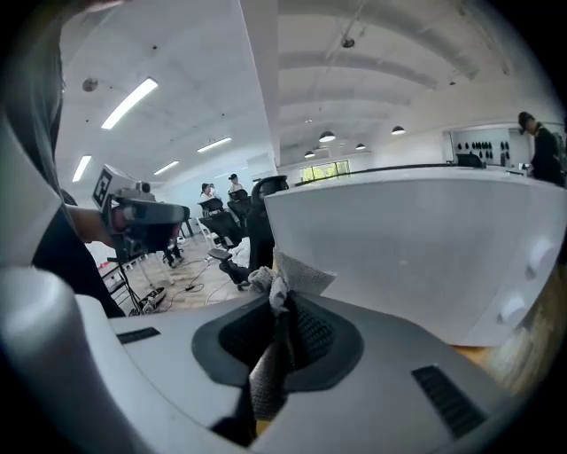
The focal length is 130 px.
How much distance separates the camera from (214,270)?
2.07 meters

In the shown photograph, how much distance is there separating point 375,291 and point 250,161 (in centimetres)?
569.9

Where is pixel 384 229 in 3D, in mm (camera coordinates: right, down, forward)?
(114, 3, 130)

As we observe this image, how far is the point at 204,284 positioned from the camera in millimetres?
1752

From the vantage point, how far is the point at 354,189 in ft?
0.45

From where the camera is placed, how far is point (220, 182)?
198.41 inches

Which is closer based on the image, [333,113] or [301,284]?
[301,284]

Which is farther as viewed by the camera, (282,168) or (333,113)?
(282,168)

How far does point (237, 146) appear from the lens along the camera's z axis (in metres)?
4.54

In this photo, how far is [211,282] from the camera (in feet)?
5.82

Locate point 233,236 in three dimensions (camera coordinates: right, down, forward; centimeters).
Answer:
(-66.7, 13.3, 176.5)

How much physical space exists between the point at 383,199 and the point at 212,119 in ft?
16.23

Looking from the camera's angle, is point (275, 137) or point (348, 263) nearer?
point (348, 263)

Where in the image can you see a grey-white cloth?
[277, 288]

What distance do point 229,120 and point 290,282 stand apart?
5.11 m

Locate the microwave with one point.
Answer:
(425, 247)

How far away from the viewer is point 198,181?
4962 mm

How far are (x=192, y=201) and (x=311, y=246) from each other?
242.60 inches

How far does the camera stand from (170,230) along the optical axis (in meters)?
0.18
